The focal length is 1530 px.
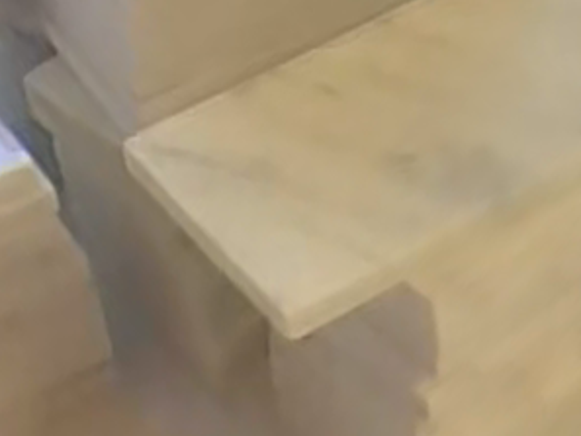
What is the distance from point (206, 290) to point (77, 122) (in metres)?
0.068

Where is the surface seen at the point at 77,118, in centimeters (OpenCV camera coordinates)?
(-6.5, -3.0, 46.7)

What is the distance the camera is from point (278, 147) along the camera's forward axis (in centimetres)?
38.9

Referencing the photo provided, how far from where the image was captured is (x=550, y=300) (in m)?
0.400

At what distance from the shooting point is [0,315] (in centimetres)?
45.5

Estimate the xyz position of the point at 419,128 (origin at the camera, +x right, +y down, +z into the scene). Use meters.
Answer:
(0.033, -0.023, 0.390)

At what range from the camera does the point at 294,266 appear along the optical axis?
1.171ft

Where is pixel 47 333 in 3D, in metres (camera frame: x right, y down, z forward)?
(-0.075, 0.036, 0.471)

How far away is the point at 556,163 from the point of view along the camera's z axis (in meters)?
0.381

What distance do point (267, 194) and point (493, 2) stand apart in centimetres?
9.3

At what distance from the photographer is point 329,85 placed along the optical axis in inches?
15.96

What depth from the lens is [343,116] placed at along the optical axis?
0.396 m

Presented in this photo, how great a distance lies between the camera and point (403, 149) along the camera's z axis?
38.5 centimetres

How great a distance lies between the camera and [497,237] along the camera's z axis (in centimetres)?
36.8
